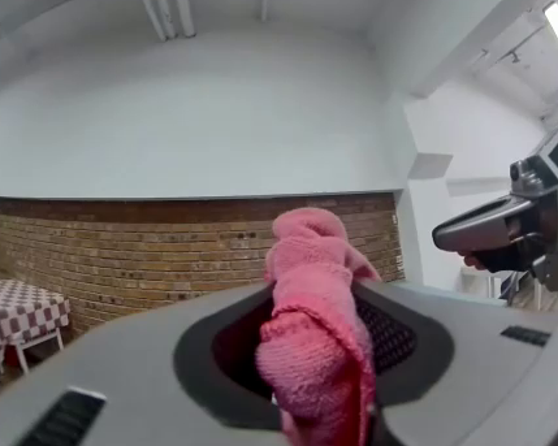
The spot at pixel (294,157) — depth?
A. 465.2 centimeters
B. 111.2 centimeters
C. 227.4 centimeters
B. 111.2 centimeters
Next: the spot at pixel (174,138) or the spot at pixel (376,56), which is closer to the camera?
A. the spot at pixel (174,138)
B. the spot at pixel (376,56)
A. the spot at pixel (174,138)
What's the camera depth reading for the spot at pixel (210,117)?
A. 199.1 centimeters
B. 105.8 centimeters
B. 105.8 centimeters
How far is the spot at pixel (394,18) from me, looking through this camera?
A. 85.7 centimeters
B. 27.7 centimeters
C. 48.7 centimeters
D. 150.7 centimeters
A. 85.7 centimeters
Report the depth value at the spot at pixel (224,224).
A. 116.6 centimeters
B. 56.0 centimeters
A. 116.6 centimeters
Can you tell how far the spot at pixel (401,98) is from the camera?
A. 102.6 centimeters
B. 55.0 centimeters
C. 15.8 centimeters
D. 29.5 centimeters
A. 102.6 centimeters
